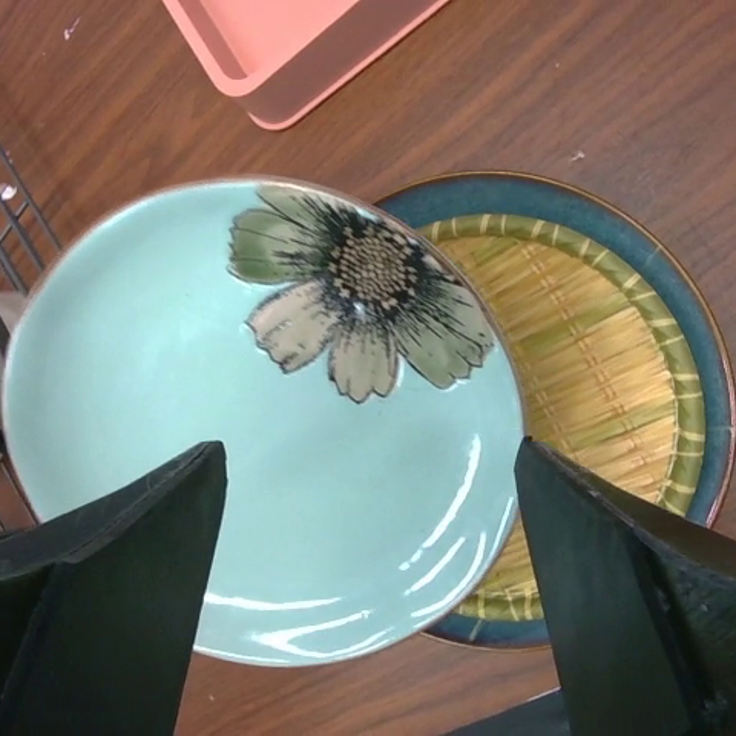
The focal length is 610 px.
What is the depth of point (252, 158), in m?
0.337
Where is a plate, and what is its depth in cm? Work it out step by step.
Pixel: (267, 318)
Edges: (73, 247), (476, 584)
Apparent size = √((476 − 73)² + (584 − 247)²) = 525 px
Actual size ≈ 18.2 cm
Depth = focal length × actual size / apparent size = 610 × 18.2 / 525 = 21.1 cm
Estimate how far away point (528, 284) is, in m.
0.257
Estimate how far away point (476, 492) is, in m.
0.211
